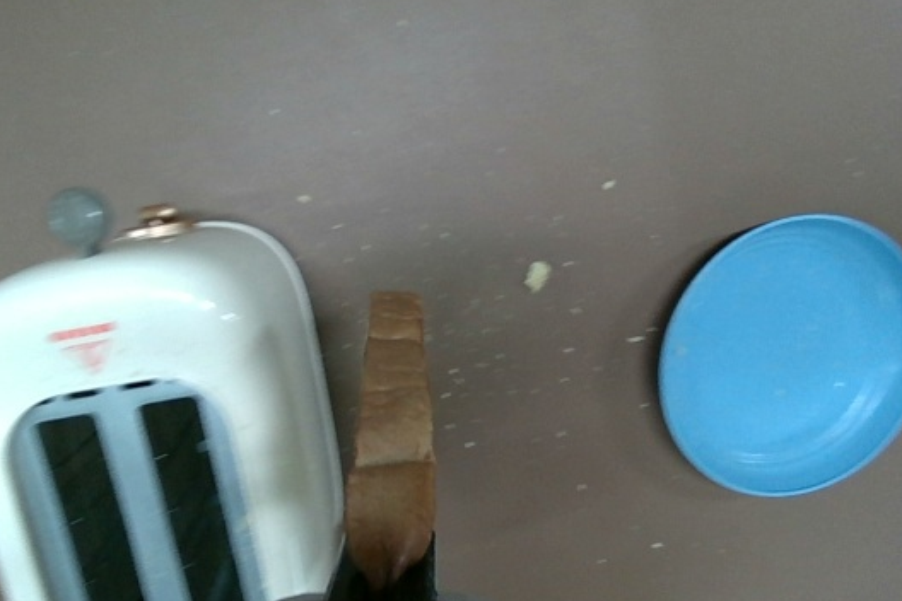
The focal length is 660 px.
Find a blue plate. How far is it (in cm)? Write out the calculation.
Location: (796, 355)
Edge pixels: (691, 460), (901, 250)
Size in pixels = √((901 − 691)² + (460 − 250)²) = 297 px
Physical size ≈ 19.8 cm
Distance from the camera = focal length × physical size ÷ size in pixels = 660 × 19.8 ÷ 297 = 44.0 cm
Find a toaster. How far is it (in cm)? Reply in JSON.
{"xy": [147, 484], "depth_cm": 27.2}
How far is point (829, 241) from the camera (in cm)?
44.4
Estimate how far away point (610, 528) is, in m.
0.481
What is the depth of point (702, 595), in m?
0.501
